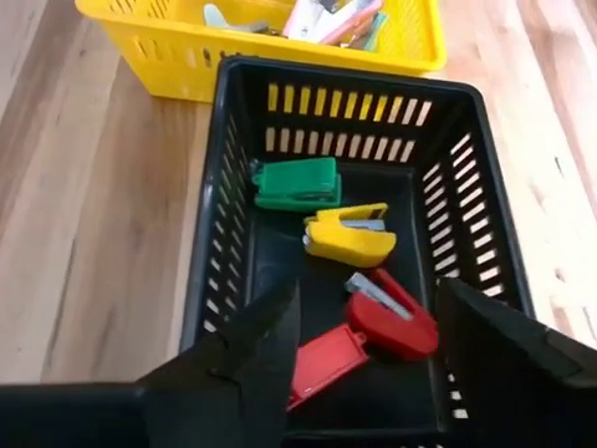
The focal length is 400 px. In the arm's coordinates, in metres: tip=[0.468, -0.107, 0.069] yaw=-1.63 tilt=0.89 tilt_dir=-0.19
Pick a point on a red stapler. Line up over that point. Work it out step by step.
Red stapler: at (393, 315)
Where the gripper would land: (342, 339)
Error right in the picture ≈ 0.021 m
Error up in the picture ≈ 0.010 m
Picture right, in the arm's axes = (cos(yaw), sin(yaw)) = (cos(-1.63), sin(-1.63)) = (-0.059, -0.998)
Picture up, in the arm's axes = (-sin(yaw), cos(yaw)) = (0.998, -0.059)
Move = error right * picture right + error up * picture up = 0.021 * (-0.059, -0.998) + 0.010 * (0.998, -0.059) = (0.009, -0.022) m
New position = tip + move = (0.468, -0.107) + (0.009, -0.022) = (0.477, -0.129) m
Length of the move = sqrt(0.009^2 + (-0.022)^2) = 0.024 m
Lined up before moving (within 0.02 m)? 0.024 >= 0.02, so no
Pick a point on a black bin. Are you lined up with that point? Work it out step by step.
Black bin: at (459, 187)
Where the gripper would land: (342, 339)
Error right in the picture ≈ 0.050 m
Error up in the picture ≈ 0.064 m
Picture right, in the arm's axes = (cos(yaw), sin(yaw)) = (cos(-1.63), sin(-1.63)) = (-0.059, -0.998)
Picture up, in the arm's axes = (-sin(yaw), cos(yaw)) = (0.998, -0.059)
Move = error right * picture right + error up * picture up = 0.050 * (-0.059, -0.998) + 0.064 * (0.998, -0.059) = (0.061, -0.054) m
New position = tip + move = (0.468, -0.107) + (0.061, -0.054) = (0.529, -0.161) m
Length of the move = sqrt(0.061^2 + (-0.054)^2) = 0.081 m
Lined up (within 0.02 m)? 0.081 >= 0.02, so no
